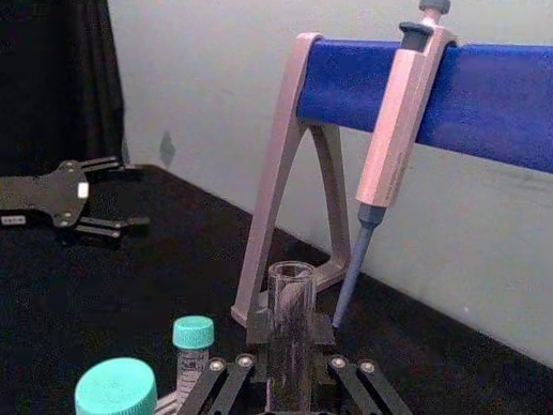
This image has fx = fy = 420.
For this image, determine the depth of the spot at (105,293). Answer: 464 mm
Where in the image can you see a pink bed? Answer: I can't tell, because I don't see any pink bed.
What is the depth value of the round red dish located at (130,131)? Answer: I don't see the round red dish anywhere in the frame.
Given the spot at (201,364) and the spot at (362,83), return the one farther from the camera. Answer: the spot at (362,83)
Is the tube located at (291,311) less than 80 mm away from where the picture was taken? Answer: no
